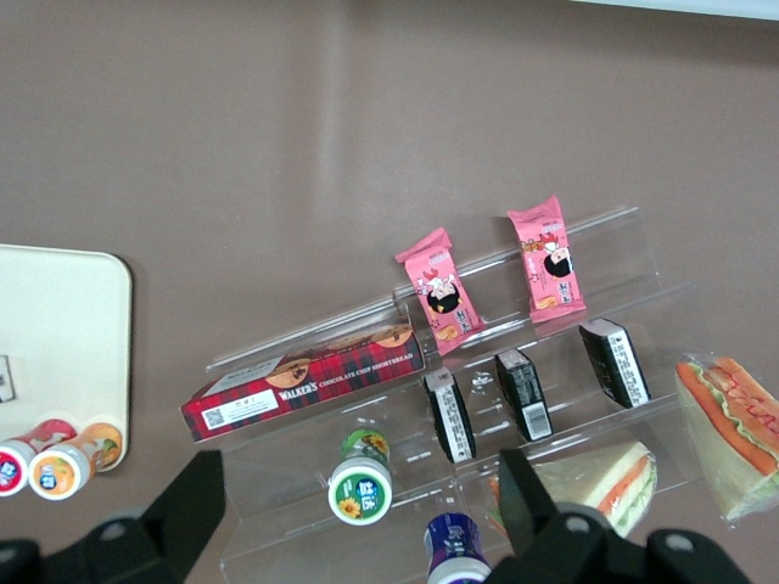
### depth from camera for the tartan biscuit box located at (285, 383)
about 17.7 inches

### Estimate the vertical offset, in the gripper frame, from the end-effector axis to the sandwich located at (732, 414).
down by 2.6 inches

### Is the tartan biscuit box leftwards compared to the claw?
yes

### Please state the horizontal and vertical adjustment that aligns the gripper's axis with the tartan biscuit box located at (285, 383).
left by 3.8 inches; down by 2.8 inches

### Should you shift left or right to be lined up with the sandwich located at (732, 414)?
right

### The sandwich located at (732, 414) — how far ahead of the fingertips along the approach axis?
about 7.7 inches

